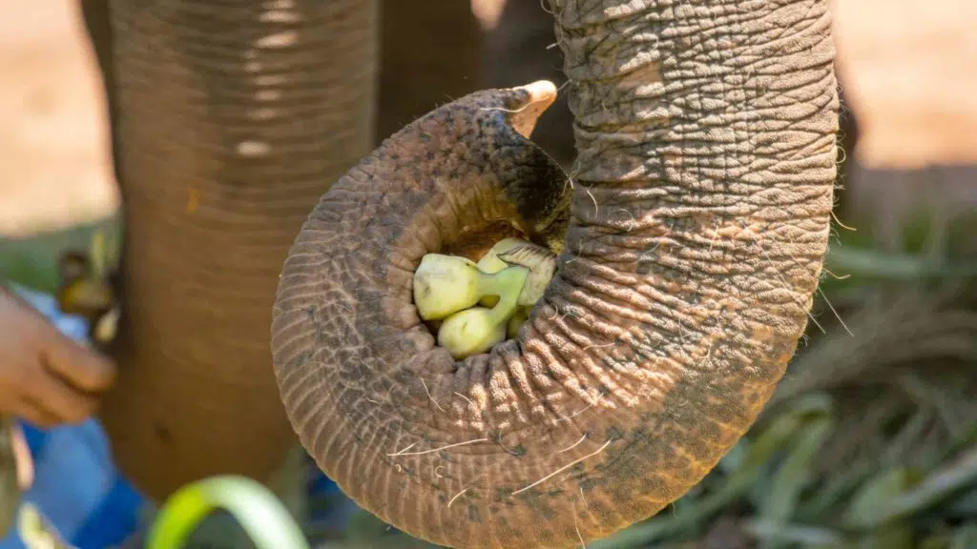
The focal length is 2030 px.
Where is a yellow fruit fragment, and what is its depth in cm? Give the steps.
Position in the image: (484, 318)
Endpoints: (451, 355), (526, 269)
Size in pixels = √((526 - 451)² + (355 - 269)²) = 114 px
Real size ≈ 8.2 cm
Depth = focal length × real size / size in pixels = 2030 × 8.2 / 114 = 146.0 cm
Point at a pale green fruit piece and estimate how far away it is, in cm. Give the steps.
Position in the image: (521, 259)
Endpoints: (480, 259), (552, 275)
Size in pixels = √((552 - 480)² + (275 - 259)²) = 74 px
Real size ≈ 5.4 cm
Depth = focal length × real size / size in pixels = 2030 × 5.4 / 74 = 148.1 cm
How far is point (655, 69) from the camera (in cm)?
138.2
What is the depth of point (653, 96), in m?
1.382
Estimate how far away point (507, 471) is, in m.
1.377
